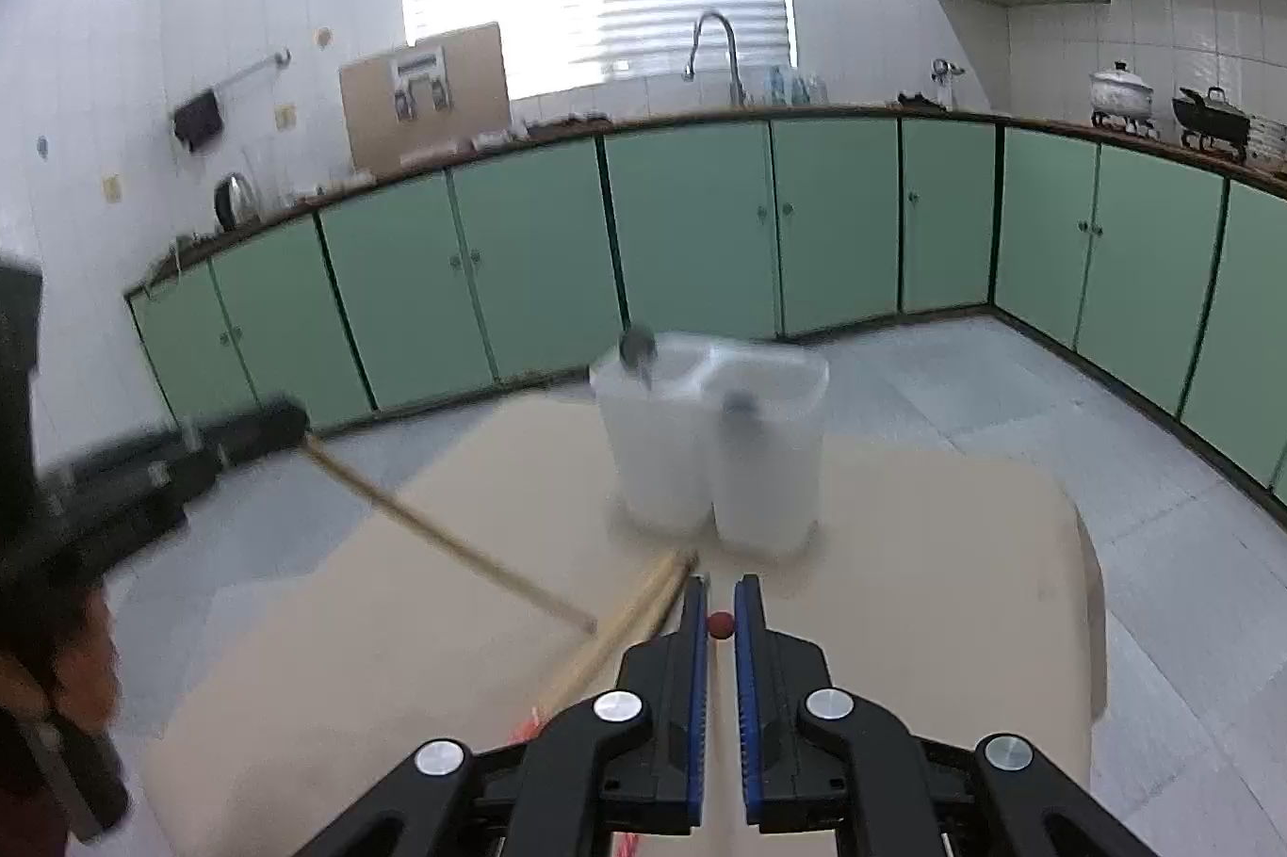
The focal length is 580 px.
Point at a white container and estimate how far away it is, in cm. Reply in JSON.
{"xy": [768, 510], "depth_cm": 37.0}
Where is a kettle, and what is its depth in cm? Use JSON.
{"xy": [245, 213], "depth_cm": 141.1}
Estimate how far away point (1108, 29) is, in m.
1.415
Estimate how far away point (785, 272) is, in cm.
174.1
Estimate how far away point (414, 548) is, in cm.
42.6
